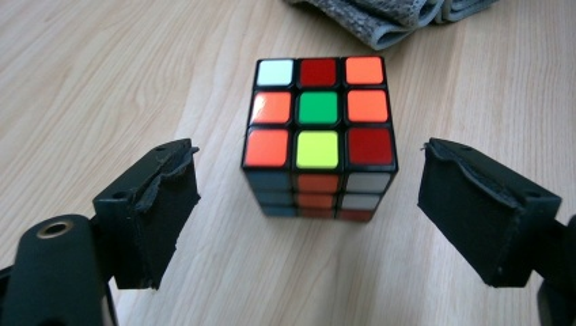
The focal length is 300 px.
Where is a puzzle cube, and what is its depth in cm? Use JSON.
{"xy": [321, 159], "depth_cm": 10.4}
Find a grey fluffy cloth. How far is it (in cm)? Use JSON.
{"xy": [381, 21], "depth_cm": 17.2}
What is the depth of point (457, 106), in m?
0.18
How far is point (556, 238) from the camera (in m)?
0.06
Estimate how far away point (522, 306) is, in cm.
12.6
